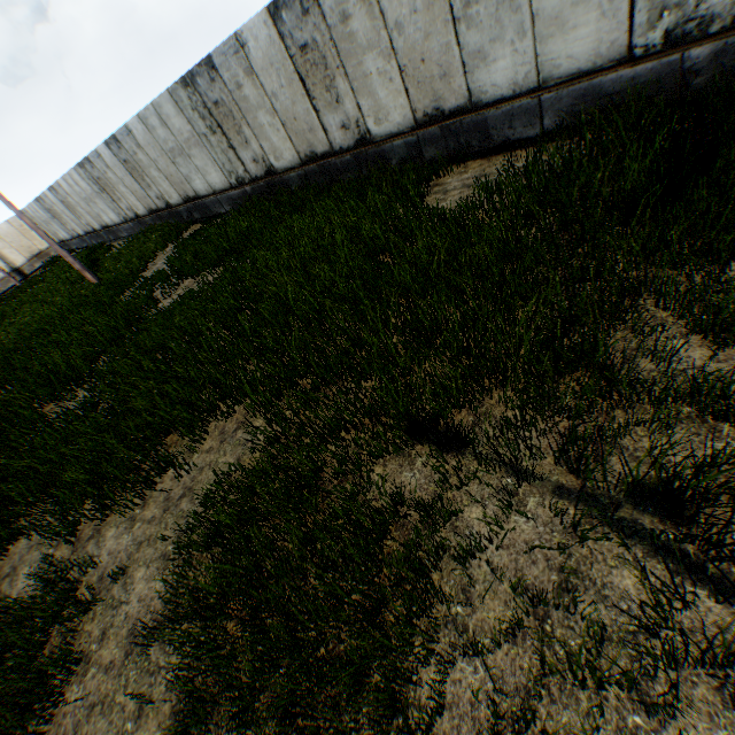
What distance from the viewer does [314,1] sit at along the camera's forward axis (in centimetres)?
686

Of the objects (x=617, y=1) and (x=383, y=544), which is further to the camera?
(x=617, y=1)

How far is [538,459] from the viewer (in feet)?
9.74

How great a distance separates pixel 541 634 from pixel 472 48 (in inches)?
316

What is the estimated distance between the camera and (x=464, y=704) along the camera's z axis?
220 centimetres

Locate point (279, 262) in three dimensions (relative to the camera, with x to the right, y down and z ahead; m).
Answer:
(-1.63, -1.95, 6.80)

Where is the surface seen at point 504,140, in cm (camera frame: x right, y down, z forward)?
(259, -428, 693)

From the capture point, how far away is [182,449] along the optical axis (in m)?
5.14

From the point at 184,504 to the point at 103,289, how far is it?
11.5 meters

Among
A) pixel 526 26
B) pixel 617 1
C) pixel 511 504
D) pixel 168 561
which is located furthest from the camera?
pixel 526 26

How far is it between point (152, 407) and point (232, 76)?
8386 millimetres

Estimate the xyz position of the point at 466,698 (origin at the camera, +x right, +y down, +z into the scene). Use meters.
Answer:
(0.60, 1.99, 2.21)

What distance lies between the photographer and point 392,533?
10.1ft

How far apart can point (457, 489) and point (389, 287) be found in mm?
3045

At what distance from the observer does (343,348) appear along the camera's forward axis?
4.42 metres

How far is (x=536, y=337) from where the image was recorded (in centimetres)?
333

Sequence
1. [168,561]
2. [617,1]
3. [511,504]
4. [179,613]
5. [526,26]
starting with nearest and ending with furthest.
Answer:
[511,504] < [179,613] < [168,561] < [617,1] < [526,26]

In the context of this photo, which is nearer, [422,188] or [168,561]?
[168,561]

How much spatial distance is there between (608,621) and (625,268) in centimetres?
300

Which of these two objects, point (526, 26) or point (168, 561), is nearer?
point (168, 561)

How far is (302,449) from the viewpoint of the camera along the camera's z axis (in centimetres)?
396

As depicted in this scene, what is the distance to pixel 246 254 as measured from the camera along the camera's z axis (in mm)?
8625

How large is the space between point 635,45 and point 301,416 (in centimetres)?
692
